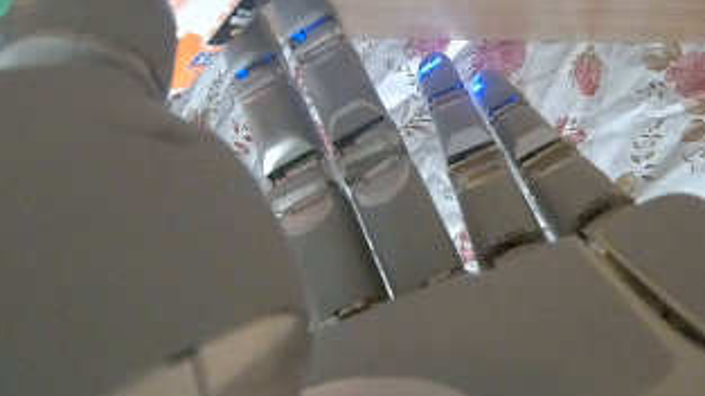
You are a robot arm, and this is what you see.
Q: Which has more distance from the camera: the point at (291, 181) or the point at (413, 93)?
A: The point at (413, 93).
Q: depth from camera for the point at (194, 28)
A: 125 millimeters.
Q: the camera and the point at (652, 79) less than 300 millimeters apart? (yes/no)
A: No.
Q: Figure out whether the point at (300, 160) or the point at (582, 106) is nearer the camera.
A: The point at (300, 160).
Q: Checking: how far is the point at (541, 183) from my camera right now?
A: 110 millimeters.
